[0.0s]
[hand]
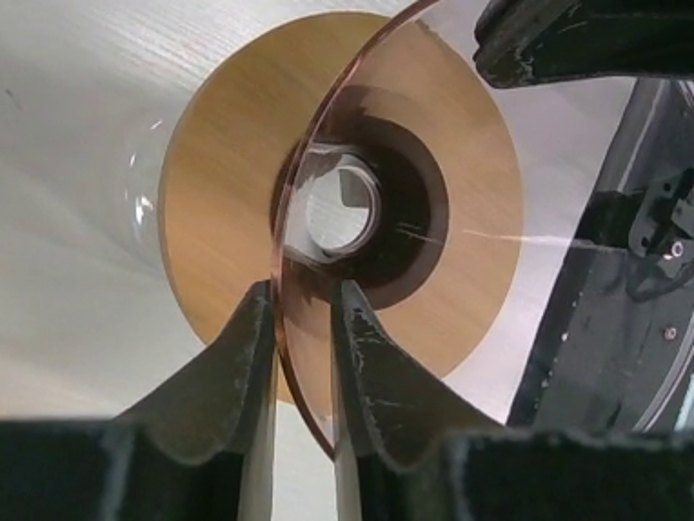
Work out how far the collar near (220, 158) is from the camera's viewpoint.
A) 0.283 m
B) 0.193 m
B
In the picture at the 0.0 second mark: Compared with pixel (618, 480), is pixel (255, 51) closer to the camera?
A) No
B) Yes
A
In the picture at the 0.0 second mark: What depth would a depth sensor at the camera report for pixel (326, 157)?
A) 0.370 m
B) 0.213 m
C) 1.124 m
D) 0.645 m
B
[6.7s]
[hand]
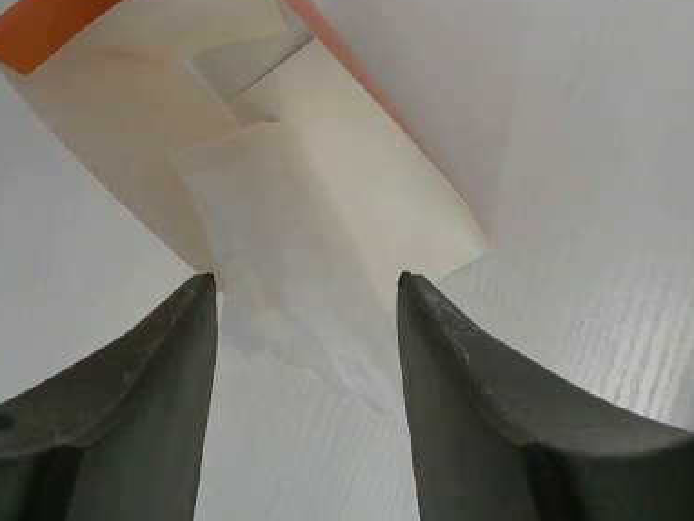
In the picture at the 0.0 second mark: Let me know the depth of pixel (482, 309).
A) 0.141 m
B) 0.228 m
B
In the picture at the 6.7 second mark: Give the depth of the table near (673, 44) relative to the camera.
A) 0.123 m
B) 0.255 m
B
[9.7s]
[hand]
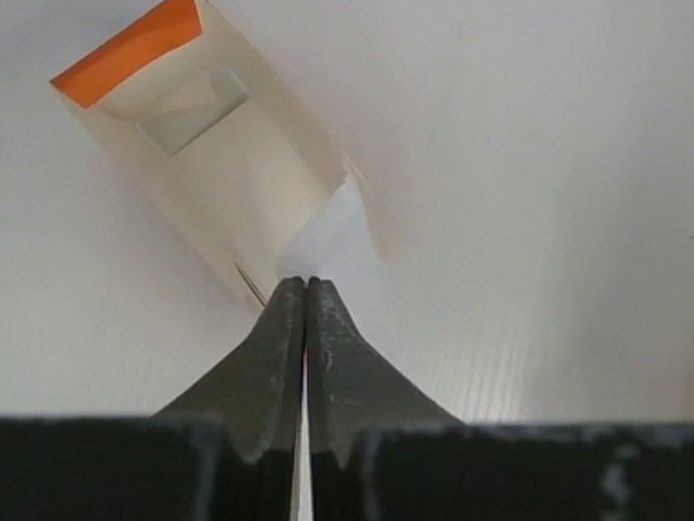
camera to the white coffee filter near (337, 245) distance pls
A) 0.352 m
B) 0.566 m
A
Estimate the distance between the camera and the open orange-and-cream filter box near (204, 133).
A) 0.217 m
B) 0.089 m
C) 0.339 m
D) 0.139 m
C
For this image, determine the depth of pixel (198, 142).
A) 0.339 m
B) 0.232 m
A
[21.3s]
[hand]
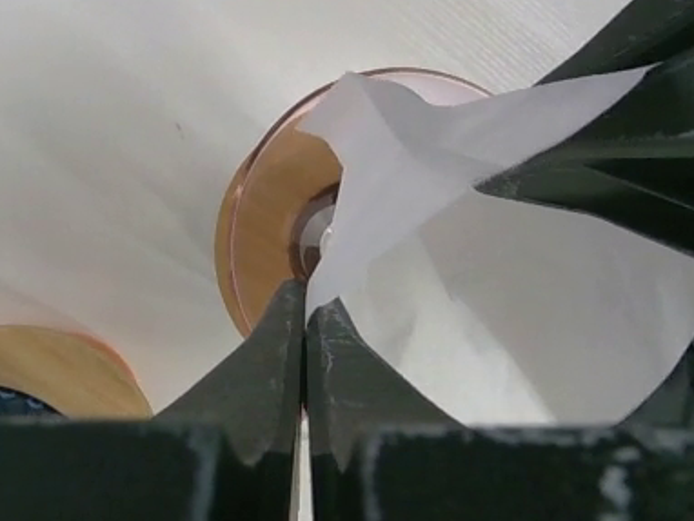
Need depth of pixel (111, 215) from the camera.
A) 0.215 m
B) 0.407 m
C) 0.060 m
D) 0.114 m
B
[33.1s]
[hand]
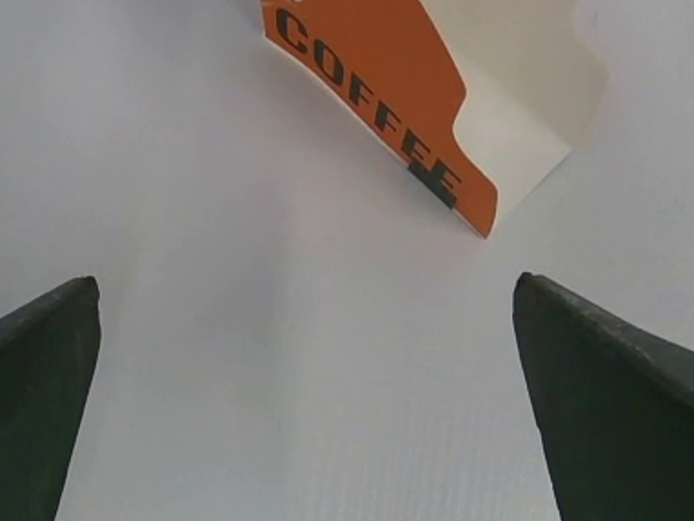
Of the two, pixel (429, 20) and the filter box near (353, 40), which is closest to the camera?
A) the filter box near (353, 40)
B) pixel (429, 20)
B
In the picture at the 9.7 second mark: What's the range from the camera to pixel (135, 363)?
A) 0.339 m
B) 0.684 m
A
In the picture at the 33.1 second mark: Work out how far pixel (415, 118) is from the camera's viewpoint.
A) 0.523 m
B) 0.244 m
B
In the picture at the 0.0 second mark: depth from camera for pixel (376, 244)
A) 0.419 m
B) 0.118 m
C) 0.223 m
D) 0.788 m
C
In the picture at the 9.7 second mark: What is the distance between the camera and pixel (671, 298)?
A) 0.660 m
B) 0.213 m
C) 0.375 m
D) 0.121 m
C
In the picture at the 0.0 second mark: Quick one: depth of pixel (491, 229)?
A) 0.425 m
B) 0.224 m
B
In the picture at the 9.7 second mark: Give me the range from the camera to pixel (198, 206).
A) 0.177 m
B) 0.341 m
B
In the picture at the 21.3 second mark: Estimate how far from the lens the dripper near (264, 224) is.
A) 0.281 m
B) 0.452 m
A
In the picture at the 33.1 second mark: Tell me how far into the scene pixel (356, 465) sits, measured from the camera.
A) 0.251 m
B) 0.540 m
A
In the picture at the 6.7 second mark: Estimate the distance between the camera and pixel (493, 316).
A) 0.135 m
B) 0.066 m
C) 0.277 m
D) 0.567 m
C
